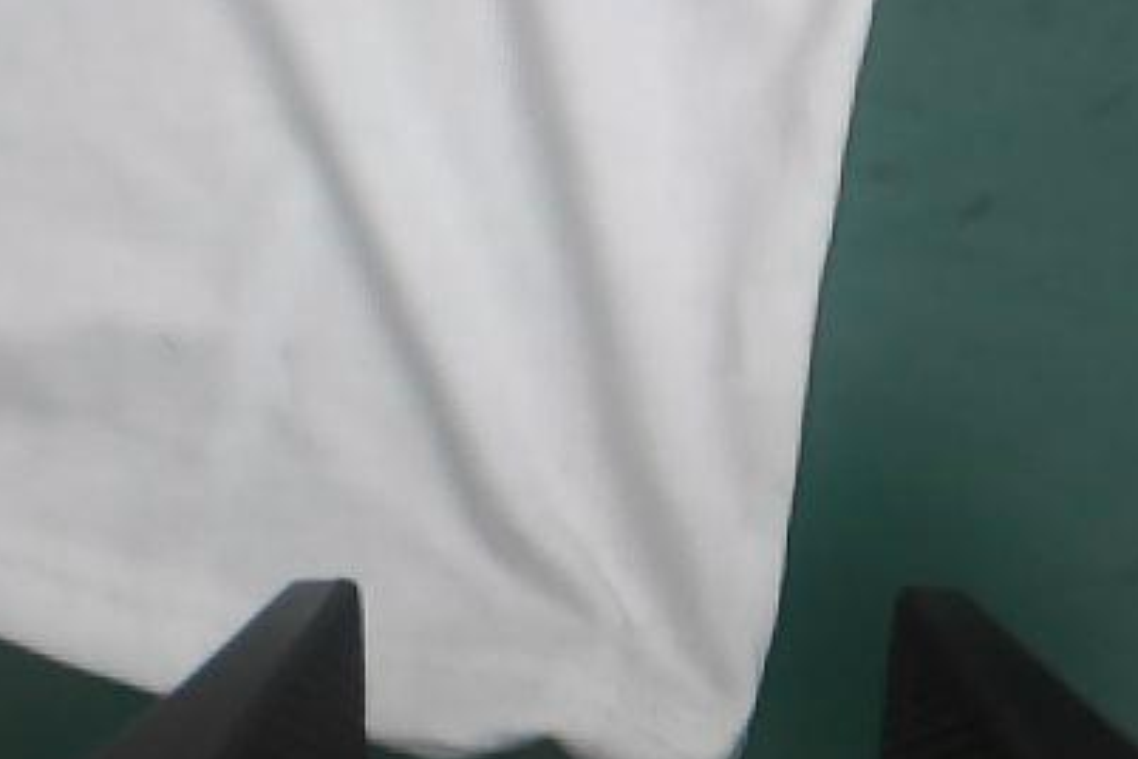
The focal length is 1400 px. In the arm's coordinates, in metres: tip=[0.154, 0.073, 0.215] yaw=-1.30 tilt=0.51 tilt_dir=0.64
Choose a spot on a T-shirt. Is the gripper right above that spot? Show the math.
T-shirt: at (276, 128)
Spot straight below the gripper: (754, 577)
Error right in the picture ≈ -0.097 m
Error up in the picture ≈ 0.085 m
Picture right, in the arm's axes = (cos(yaw), sin(yaw)) = (cos(-1.30), sin(-1.30)) = (0.267, -0.964)
Picture up, in the arm's axes = (-sin(yaw), cos(yaw)) = (0.964, 0.267)
Move = error right · picture right + error up · picture up = -0.097 · (0.267, -0.964) + 0.085 · (0.964, 0.267) = (0.056, 0.116) m
Goal = tip + move = (0.154, 0.073) + (0.056, 0.116) = (0.210, 0.189) m
Distance to move = √(0.056² + 0.116²) = 0.129 m
Lined up (within 0.02 m)? 0.129 ≥ 0.02, so no
